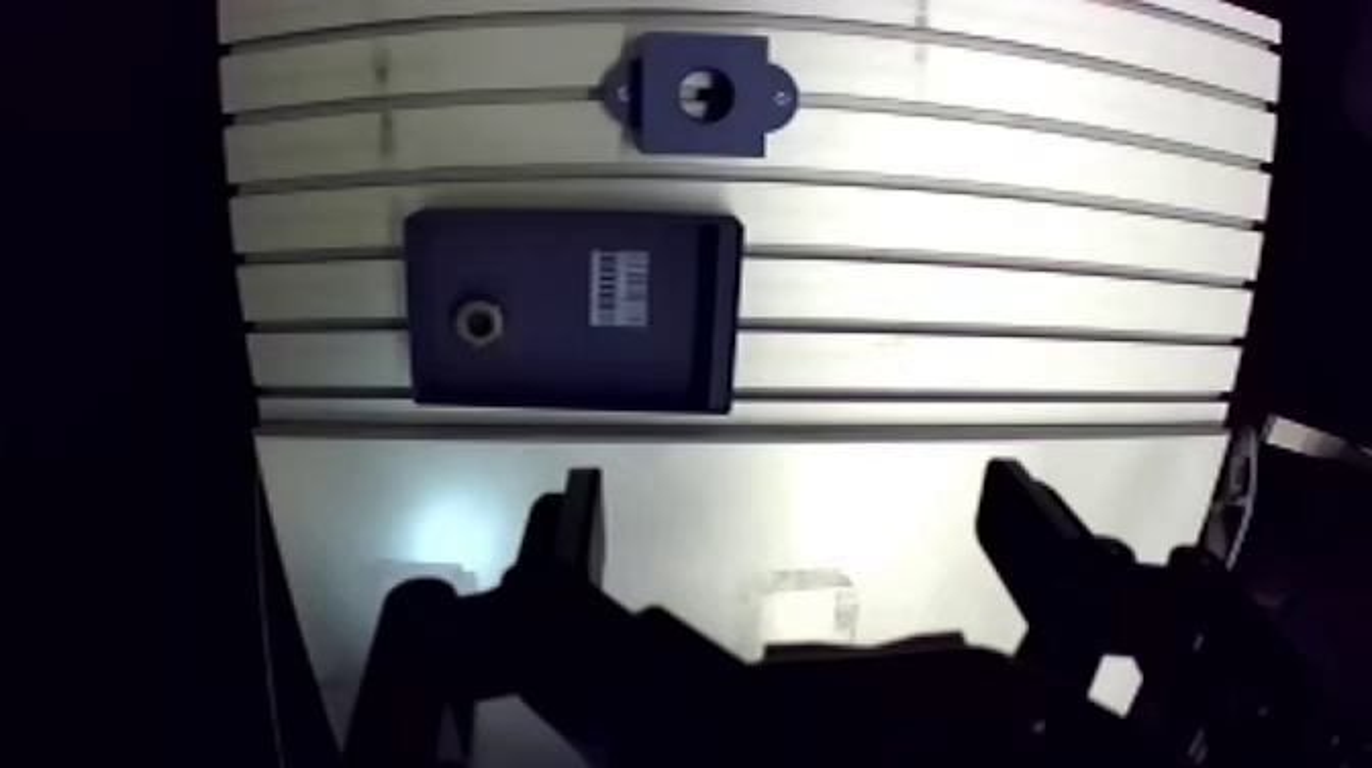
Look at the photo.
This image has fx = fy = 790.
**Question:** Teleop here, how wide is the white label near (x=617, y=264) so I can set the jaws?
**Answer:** 0.037 m

